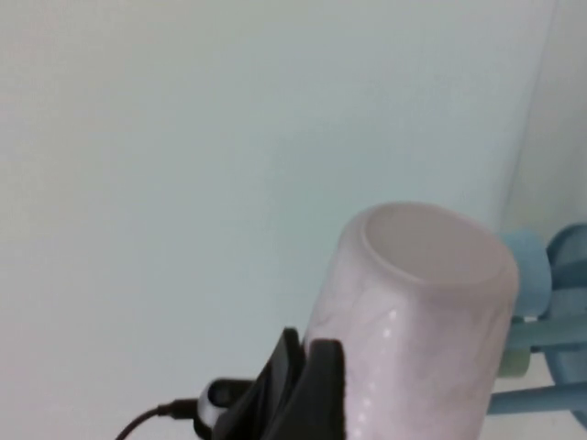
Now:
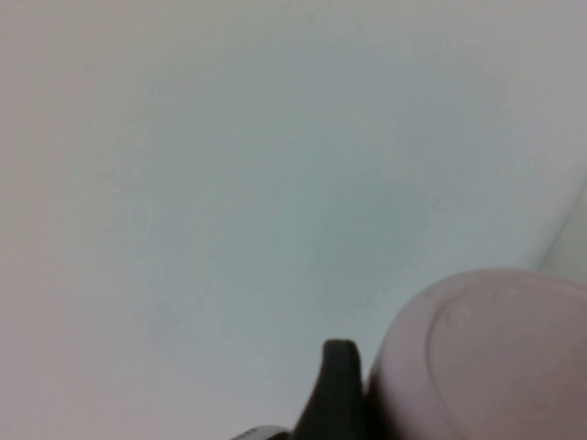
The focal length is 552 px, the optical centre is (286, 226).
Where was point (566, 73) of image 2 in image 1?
out of view
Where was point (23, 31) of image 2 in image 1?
out of view
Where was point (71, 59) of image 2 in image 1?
out of view
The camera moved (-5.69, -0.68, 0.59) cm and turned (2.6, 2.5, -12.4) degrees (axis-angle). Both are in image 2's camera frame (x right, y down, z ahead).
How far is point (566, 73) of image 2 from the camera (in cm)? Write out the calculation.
Match in image 1: out of view, so can't triangulate
Estimated depth ≈ 43.9 cm
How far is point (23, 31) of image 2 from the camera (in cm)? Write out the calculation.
Match in image 1: out of view, so can't triangulate
Estimated depth ≈ 32.9 cm
